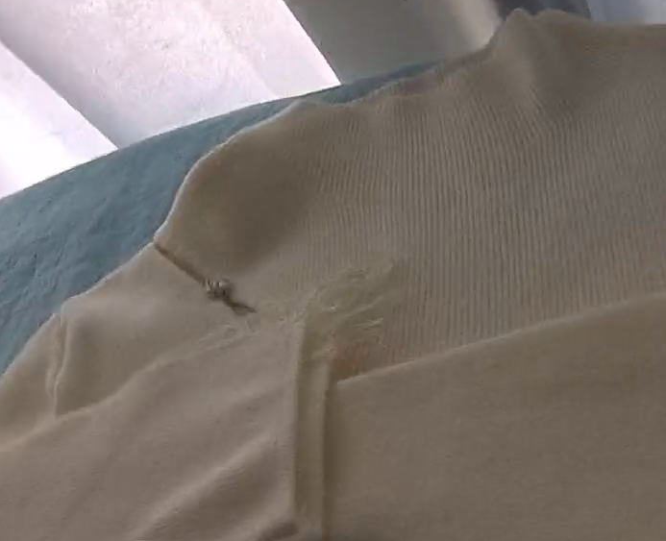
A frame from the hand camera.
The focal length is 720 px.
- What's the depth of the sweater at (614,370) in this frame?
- 0.146 meters
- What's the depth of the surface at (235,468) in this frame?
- 0.182 meters
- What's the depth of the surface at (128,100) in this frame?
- 0.434 meters
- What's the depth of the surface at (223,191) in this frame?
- 0.276 meters
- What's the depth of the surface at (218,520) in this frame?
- 0.174 meters
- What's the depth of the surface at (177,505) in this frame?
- 0.184 meters
